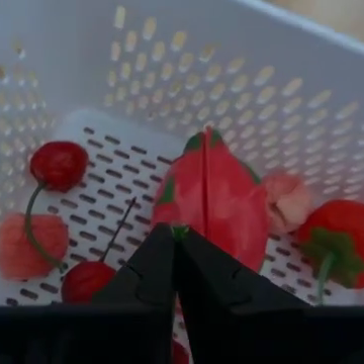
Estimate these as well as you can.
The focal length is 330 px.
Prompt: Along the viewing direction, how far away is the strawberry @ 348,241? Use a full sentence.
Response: The strawberry @ 348,241 appears at a camera distance of 5.8 inches.

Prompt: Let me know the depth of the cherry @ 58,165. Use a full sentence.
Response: The range from the camera to the cherry @ 58,165 is 5.3 inches.

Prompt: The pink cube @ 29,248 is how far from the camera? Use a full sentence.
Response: In camera coordinates, the pink cube @ 29,248 has a depth of 5.0 inches.

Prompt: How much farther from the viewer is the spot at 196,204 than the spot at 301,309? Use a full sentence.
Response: The difference in camera distance, the spot at 196,204 minus the spot at 301,309, is 3.2 inches.

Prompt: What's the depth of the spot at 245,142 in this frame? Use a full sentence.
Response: The picture puts the spot at 245,142 at a depth of 6.1 inches.

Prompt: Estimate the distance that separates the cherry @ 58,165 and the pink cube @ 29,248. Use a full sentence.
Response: As the crow flies, the cherry @ 58,165 to the pink cube @ 29,248 is 1.4 inches.

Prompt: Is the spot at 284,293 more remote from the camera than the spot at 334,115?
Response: No

